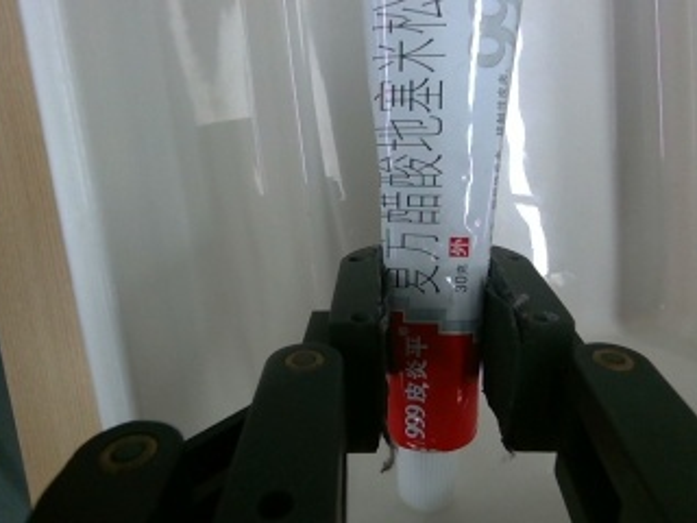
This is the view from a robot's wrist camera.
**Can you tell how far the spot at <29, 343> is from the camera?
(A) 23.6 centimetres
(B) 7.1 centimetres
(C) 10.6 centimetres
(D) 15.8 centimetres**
A

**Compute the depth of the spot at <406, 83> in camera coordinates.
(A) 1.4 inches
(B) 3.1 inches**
B

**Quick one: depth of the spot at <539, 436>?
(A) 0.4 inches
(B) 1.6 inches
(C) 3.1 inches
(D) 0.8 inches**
C

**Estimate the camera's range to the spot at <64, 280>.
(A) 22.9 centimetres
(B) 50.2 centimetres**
A

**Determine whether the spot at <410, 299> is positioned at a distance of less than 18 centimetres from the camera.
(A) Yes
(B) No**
A

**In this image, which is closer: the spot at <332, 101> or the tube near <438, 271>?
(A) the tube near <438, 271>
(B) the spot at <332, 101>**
A

